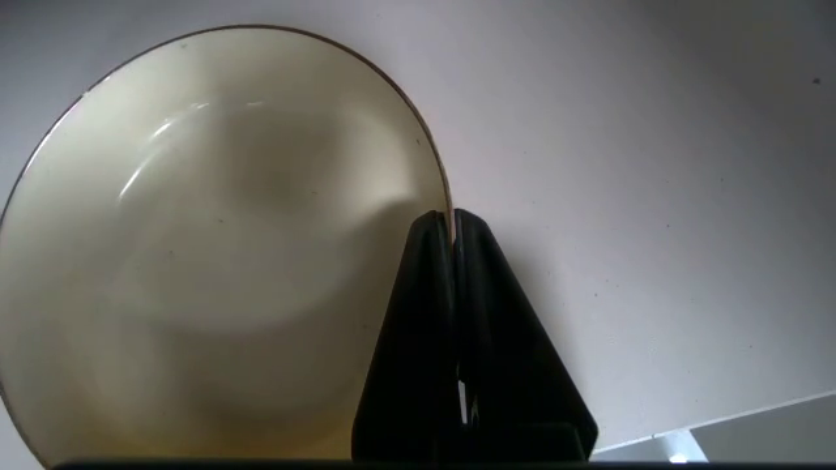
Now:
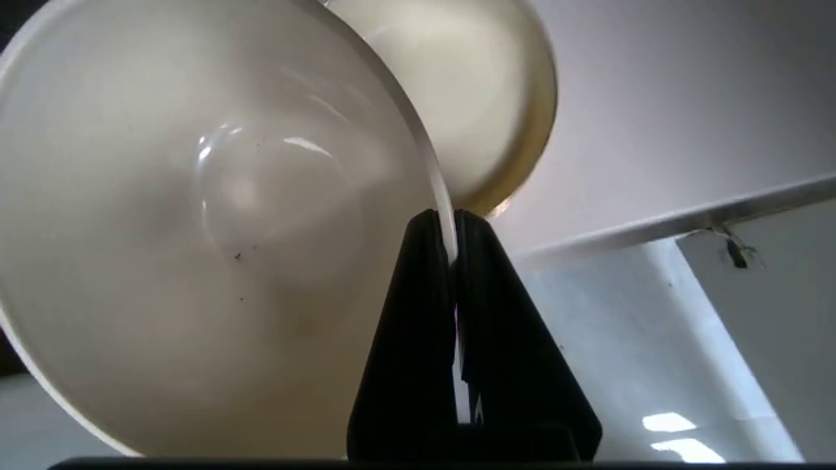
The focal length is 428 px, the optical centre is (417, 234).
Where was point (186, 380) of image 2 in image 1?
out of view
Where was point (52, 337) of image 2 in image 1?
out of view
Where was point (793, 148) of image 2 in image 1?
[818, 302]
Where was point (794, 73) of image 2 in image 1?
[806, 190]
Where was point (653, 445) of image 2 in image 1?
out of view
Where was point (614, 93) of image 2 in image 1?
[558, 205]
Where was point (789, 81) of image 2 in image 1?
[800, 201]
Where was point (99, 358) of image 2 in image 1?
out of view
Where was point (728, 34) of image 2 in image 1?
[710, 128]
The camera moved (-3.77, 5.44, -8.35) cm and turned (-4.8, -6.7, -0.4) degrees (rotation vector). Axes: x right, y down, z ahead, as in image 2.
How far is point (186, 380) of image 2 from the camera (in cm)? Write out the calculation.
In image 1: out of view, so can't triangulate
Depth by eye ≈ 16.6 cm
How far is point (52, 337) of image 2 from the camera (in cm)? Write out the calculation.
In image 1: out of view, so can't triangulate
Depth by eye ≈ 15.0 cm
